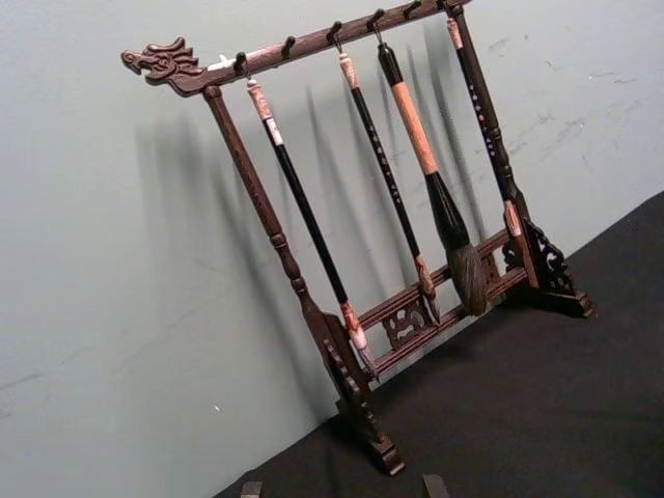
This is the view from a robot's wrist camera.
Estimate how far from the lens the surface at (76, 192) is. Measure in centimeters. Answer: approx. 42.9 cm
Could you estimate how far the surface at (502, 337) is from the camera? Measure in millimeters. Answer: approx. 495 mm
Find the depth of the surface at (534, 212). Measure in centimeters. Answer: approx. 59.9 cm
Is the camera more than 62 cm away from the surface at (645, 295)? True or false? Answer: false
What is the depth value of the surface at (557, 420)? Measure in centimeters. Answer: approx. 37.9 cm
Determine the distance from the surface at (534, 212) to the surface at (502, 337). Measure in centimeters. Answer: approx. 21.1 cm
